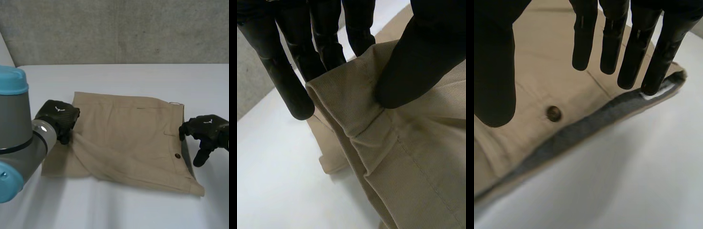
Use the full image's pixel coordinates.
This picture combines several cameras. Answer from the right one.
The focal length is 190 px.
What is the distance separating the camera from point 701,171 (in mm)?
226

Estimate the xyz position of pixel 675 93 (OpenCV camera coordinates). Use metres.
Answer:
(0.144, -0.034, 0.315)

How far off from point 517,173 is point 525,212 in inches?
1.37

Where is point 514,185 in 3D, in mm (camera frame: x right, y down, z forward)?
(-65, 63, 164)

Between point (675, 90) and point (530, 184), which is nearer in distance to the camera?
point (530, 184)

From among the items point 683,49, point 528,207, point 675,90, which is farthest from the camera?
point 683,49

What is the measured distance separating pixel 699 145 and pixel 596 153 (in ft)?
0.481

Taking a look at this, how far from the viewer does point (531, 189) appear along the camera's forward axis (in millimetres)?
166

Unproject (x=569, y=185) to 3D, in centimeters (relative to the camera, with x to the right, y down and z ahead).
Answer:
(-1.8, 6.6, 17.6)

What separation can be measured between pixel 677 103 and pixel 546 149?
0.218 m

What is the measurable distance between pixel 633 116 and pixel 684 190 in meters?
0.105

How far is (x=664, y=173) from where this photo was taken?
0.212 meters

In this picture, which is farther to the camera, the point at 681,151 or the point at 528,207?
the point at 681,151

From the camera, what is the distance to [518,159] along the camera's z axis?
0.181 metres

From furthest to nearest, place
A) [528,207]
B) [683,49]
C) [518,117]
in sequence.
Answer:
[683,49]
[518,117]
[528,207]

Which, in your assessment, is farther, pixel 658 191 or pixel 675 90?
pixel 675 90

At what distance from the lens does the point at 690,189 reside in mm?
207

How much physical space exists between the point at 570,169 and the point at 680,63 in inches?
14.60

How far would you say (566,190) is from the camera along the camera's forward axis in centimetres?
17.2

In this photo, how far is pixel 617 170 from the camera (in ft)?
0.652

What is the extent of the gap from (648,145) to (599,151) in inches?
2.57

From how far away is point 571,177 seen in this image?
18.1 cm

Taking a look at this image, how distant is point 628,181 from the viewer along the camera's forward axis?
19.4 cm
